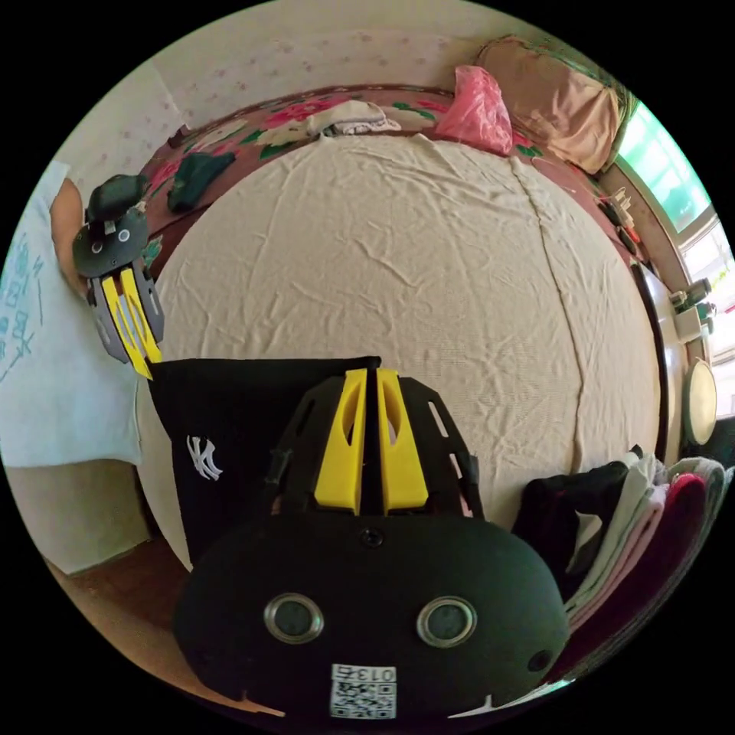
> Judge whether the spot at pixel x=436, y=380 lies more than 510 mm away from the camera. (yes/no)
no
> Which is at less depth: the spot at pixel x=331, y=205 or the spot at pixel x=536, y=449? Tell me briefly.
That would be the spot at pixel x=536, y=449.
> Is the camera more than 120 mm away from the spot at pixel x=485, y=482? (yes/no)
yes
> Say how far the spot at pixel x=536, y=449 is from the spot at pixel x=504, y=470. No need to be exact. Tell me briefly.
The distance is about 57 mm.
